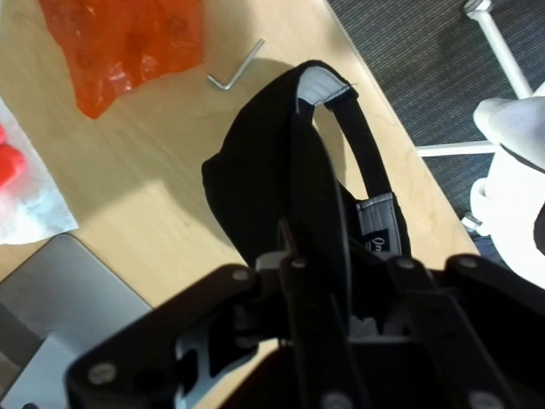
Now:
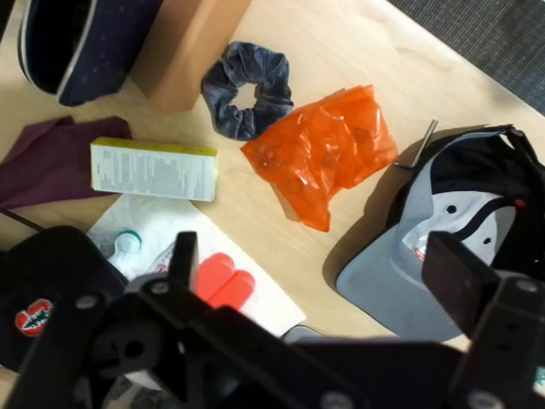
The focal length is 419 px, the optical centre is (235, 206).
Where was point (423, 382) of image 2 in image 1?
on the gripper
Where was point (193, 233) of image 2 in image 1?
moved
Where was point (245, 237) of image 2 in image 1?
[23, 107]
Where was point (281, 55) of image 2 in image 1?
out of view
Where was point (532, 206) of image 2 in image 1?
hidden
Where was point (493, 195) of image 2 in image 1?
hidden
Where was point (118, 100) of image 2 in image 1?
out of view
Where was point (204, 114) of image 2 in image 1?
out of view
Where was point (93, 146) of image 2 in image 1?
out of view
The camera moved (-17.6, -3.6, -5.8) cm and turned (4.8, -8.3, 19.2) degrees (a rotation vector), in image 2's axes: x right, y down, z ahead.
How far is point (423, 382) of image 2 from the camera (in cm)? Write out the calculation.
Match in image 1: it moves with the camera, so can't triangulate
Depth ≈ 8.5 cm
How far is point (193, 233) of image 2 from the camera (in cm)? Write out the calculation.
Match in image 1: it moved, so can't triangulate
Depth ≈ 15.0 cm
